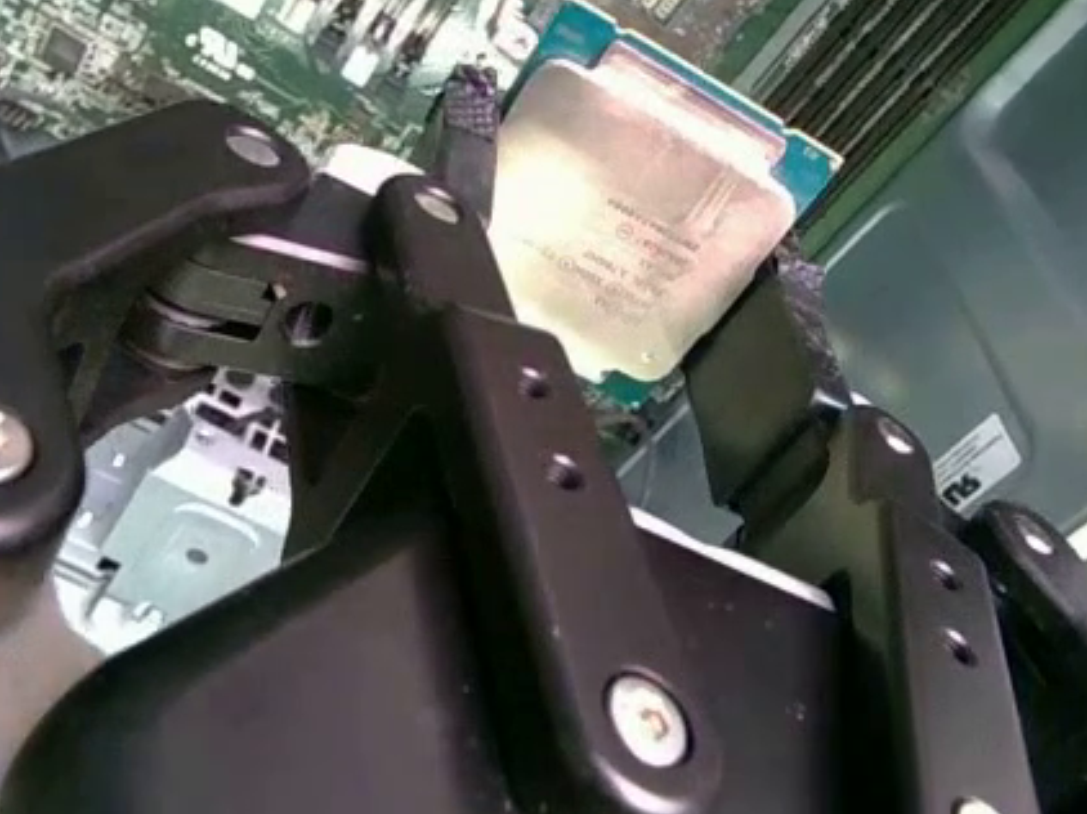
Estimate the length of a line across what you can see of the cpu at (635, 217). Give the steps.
Actual size ≈ 4.3 cm
Edges: (498, 126), (743, 289)
Apparent size = √((743 - 498)² + (289 - 126)²) = 294 px
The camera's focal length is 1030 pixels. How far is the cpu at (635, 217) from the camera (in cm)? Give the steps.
Distance from the camera = focal length × actual size / apparent size = 1030 × 4.3 / 294 = 15.1 cm
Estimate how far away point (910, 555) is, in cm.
9.4
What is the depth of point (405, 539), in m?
0.074
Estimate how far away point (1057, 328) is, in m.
0.220
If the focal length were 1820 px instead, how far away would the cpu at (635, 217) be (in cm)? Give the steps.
Distance from the camera = focal length × actual size / apparent size = 1820 × 4.3 / 294 = 26.6 cm
